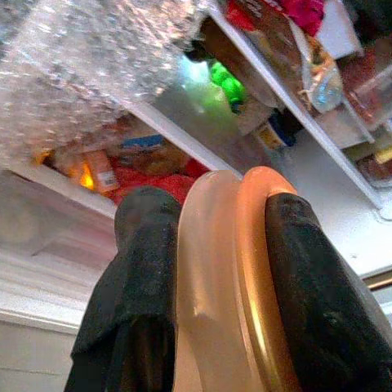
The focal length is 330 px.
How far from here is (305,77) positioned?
1.287ft

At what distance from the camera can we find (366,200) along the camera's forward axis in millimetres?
666

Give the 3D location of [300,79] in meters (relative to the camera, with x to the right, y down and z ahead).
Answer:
(0.126, -0.139, 0.393)

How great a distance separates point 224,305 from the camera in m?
0.066

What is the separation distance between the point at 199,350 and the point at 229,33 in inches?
13.79

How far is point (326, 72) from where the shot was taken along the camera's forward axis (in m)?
0.401

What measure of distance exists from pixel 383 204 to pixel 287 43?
1.407 feet

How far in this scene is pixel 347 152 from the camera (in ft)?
1.834

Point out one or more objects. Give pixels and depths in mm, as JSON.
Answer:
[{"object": "orange container", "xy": [229, 287], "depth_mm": 68}]

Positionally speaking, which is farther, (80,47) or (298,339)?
(80,47)

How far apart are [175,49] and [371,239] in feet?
1.901

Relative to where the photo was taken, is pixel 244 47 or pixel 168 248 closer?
pixel 168 248

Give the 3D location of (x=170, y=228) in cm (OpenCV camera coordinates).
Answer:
(-0.6, 0.7, 7.6)

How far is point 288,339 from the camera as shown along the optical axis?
2.37 inches

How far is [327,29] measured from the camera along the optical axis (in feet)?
1.428

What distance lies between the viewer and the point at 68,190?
580mm

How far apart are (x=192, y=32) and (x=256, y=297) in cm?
20.5

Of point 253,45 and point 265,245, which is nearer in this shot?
point 265,245
